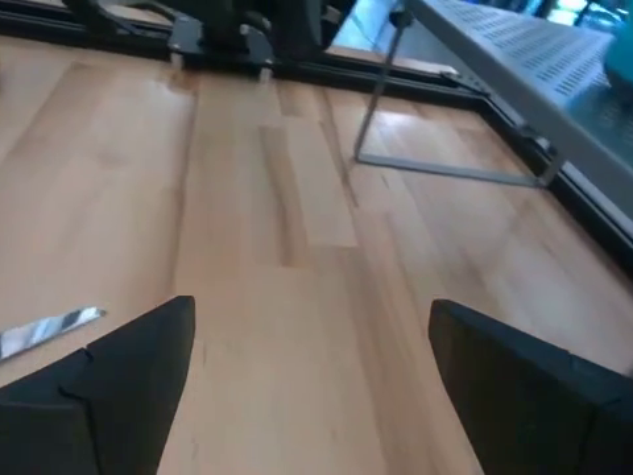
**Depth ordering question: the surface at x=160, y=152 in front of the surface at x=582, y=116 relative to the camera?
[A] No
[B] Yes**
[A]

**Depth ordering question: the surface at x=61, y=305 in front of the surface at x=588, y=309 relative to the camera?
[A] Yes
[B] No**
[A]

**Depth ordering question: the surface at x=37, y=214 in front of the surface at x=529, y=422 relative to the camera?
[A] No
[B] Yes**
[A]

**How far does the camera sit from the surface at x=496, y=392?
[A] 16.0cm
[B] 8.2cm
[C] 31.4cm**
[B]

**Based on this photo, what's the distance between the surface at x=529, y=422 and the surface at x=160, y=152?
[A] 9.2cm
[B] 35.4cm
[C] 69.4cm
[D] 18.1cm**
[B]

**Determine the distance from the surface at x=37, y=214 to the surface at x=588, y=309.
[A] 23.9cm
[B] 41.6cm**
[B]

